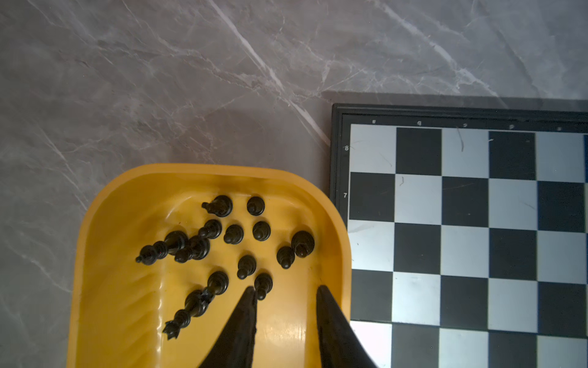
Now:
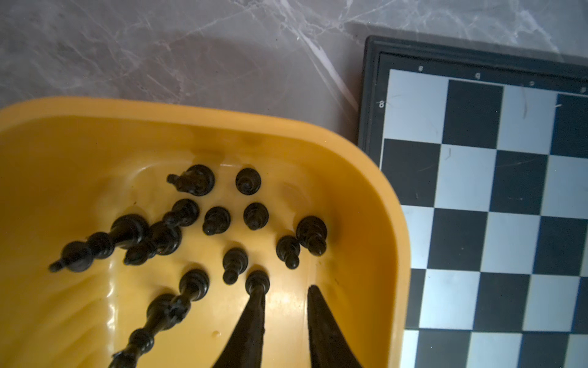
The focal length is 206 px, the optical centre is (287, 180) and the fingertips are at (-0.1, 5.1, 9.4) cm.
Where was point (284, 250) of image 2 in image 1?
[282, 257]
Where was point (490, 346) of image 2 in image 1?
[458, 342]
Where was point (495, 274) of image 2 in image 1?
[454, 277]
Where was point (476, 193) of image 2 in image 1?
[428, 210]
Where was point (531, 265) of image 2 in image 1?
[487, 270]
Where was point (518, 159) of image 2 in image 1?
[461, 183]
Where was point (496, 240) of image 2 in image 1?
[451, 248]
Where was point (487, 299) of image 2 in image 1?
[450, 299]
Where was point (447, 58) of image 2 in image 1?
[393, 113]
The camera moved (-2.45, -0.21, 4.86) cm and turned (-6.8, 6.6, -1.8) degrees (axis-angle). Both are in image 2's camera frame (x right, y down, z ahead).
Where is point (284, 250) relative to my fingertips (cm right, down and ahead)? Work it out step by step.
In image 1: (282, 257)
Lens distortion: small
With the camera's turn undone = (282, 257) rotated by (6.8, -6.6, 1.8) degrees = (257, 230)
Shift in x = 257 - 284 = -27 px
Pixels from centre = 257 - 287 = -30 px
Depth = (focal length * move right - pixels from centre * move ahead) / shift = (206 * (-2.45) - (-30) * 4.86) / (-27) = (-504.7 - (-145.8)) / (-27) = -358.9 / (-27) = 13.3 cm
Right of the camera: about -0.2 cm
Down from the camera: about 4.2 cm
From the fingertips = (right, down, depth) - fingertips = (-0.2, 4.2, 13.3) - (-0.1, 5.1, 9.4) = (-0.1, -0.9, 3.9) cm
Would the fingertips close on that exact spot? no
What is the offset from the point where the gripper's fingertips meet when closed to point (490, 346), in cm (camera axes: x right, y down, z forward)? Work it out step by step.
In image 1: (458, 342)
Lens distortion: small
With the camera's turn undone = (458, 342) rotated by (6.8, -6.6, 1.8) degrees = (407, 299)
Shift in x = 407 - 490 = -83 px
Pixels from centre = 407 - 287 = 120 px
Depth = (focal length * move right - pixels from centre * move ahead) / shift = (206 * (-2.45) - 120 * 4.86) / (-83) = (-504.7 - 583.2) / (-83) = -1087.9 / (-83) = 13.1 cm
Right of the camera: about 12.9 cm
Down from the camera: about 9.9 cm
From the fingertips = (right, down, depth) - fingertips = (12.9, 9.9, 13.1) - (-0.1, 5.1, 9.4) = (13.0, 4.8, 3.7) cm
Would the fingertips close on that exact spot? no
